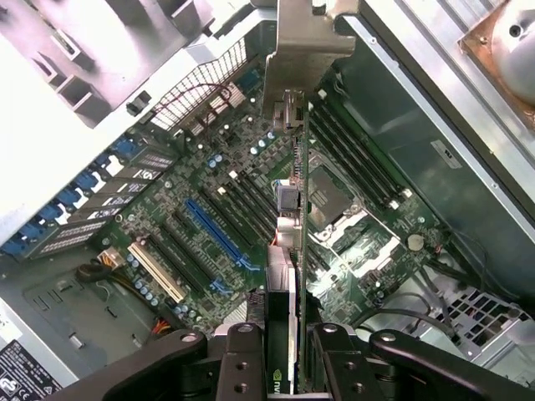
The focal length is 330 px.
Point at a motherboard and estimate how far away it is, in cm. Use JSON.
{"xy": [194, 237], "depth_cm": 38.5}
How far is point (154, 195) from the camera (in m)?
0.383
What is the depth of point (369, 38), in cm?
23.1
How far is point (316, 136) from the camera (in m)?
0.380
